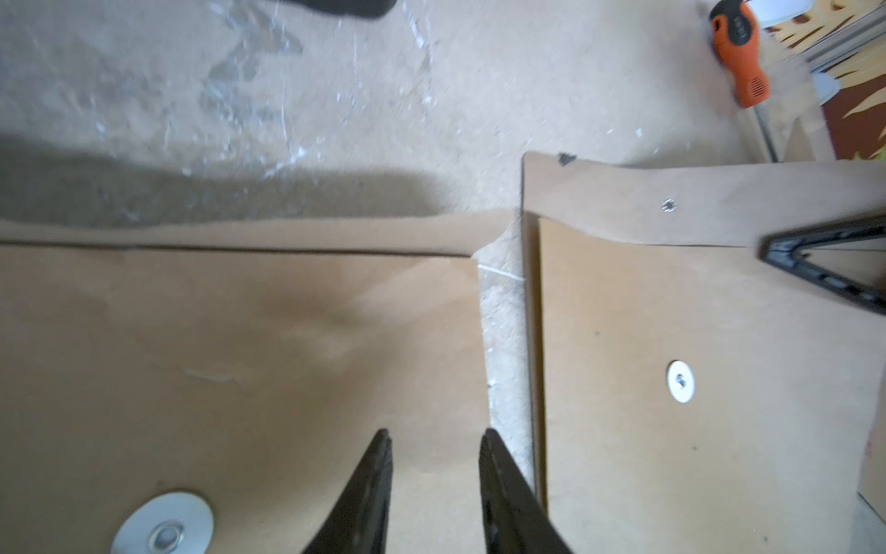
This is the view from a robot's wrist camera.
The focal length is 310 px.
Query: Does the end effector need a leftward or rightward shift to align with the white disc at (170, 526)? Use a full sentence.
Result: The side of the gripper that the white disc at (170, 526) is on is the left.
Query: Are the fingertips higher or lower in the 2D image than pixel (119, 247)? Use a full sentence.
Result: In the 2D image, the fingertips appear lower than pixel (119, 247).
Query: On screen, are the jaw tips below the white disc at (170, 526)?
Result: No.
